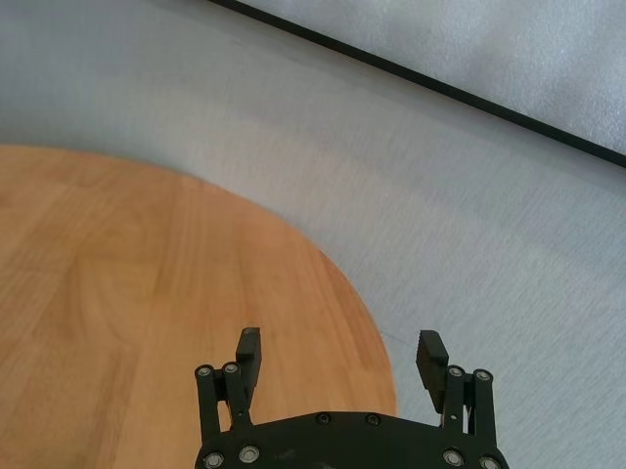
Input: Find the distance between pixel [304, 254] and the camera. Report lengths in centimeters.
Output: Approximately 50.5 cm.
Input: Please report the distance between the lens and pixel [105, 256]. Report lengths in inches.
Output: It's about 14.8 in away.
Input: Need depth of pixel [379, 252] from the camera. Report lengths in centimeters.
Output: It's about 56.4 cm away.
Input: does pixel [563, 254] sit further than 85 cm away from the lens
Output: Nope
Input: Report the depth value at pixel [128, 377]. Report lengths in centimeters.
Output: Approximately 27.6 cm.
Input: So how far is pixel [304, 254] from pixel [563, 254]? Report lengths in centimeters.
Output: It's about 33.4 cm.
